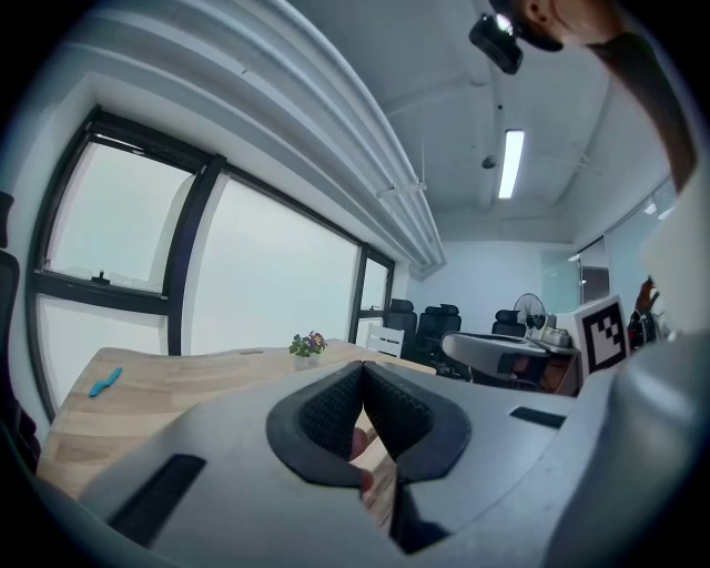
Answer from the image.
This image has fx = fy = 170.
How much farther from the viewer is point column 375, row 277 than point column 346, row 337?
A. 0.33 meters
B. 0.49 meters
B. 0.49 meters
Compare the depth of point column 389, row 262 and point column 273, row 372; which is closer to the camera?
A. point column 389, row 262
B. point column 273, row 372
B. point column 273, row 372
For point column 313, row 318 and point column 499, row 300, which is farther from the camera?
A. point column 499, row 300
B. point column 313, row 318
A. point column 499, row 300
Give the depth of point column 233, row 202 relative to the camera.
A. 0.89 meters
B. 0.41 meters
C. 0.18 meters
A. 0.89 meters
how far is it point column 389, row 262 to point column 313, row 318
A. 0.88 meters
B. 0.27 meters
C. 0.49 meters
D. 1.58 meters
D. 1.58 meters
